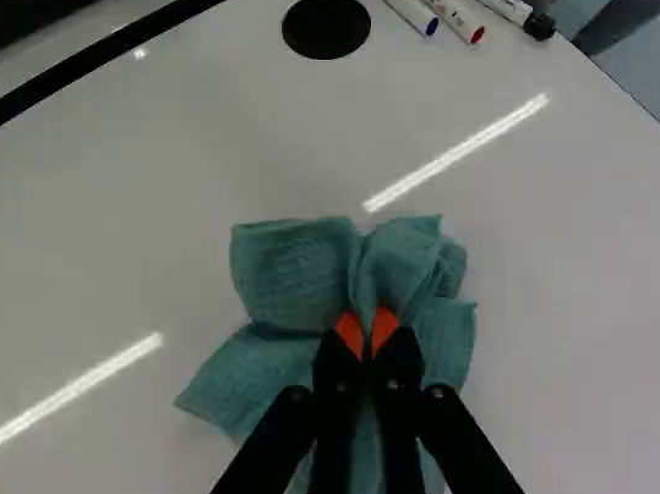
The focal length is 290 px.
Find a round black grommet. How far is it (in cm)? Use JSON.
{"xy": [327, 25], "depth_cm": 29.4}
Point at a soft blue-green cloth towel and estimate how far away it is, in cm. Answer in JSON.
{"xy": [300, 270], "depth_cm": 17.7}
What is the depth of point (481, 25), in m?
0.274
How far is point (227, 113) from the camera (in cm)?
27.0
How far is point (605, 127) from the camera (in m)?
0.262
